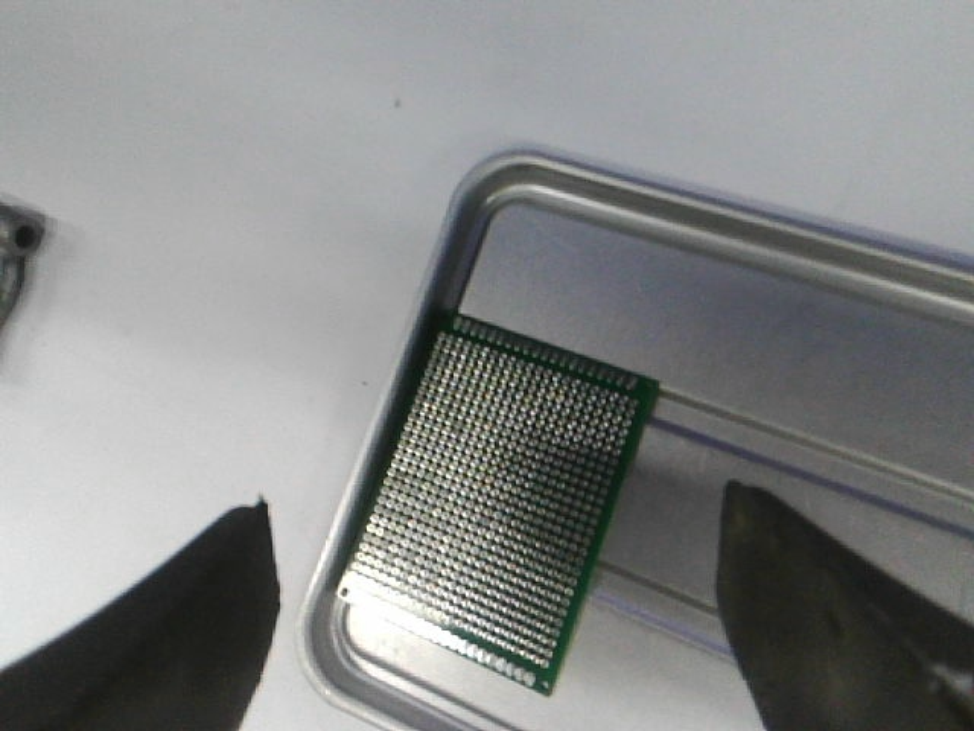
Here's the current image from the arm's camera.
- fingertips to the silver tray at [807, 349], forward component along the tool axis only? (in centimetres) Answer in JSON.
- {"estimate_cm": 7.5}
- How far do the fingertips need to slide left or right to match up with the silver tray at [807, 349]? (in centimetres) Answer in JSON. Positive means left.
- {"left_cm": -7.6}
